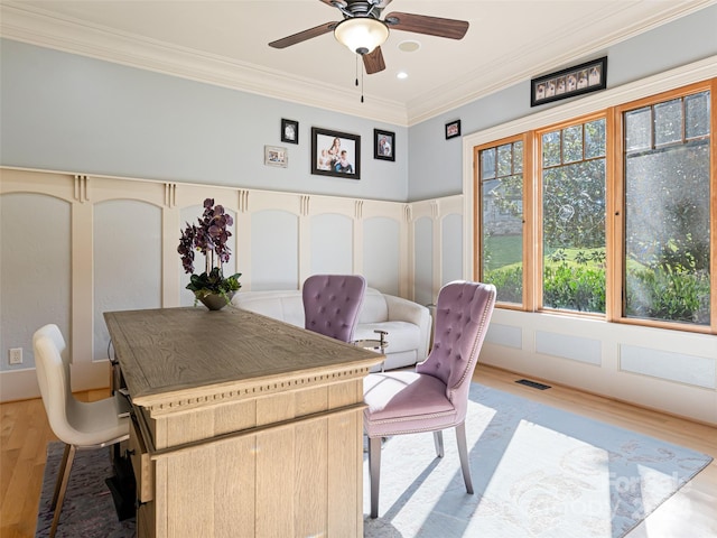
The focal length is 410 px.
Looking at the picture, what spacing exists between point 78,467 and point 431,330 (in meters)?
3.68

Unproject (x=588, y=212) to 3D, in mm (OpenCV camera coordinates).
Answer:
(2081, -511, 3725)

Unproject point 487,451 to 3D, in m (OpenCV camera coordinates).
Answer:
(0.80, 1.12, 2.54)

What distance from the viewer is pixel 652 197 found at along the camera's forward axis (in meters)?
3.27

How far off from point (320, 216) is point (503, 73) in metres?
2.48

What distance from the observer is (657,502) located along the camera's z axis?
1.99 meters

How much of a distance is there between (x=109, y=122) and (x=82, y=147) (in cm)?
33

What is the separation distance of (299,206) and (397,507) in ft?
11.3

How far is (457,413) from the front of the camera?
206 centimetres

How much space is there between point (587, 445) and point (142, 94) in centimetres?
465

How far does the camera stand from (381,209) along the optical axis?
5387 millimetres

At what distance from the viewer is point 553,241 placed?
4031mm

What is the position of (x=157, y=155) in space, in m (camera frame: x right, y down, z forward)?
(-1.95, -1.10, 3.99)

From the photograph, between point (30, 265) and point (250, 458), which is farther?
point (30, 265)

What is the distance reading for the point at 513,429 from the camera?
9.34 feet

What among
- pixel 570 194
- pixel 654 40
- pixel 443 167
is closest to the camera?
pixel 654 40

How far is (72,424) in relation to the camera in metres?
1.74

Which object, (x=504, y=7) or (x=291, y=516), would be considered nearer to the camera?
(x=291, y=516)

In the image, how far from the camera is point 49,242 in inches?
138

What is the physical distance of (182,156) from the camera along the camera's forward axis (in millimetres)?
4109

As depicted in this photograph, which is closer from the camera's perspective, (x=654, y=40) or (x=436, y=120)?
(x=654, y=40)

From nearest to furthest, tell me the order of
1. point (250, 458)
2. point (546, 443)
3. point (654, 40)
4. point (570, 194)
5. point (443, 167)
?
1. point (250, 458)
2. point (546, 443)
3. point (654, 40)
4. point (570, 194)
5. point (443, 167)

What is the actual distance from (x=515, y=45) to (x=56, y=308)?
4.76 m
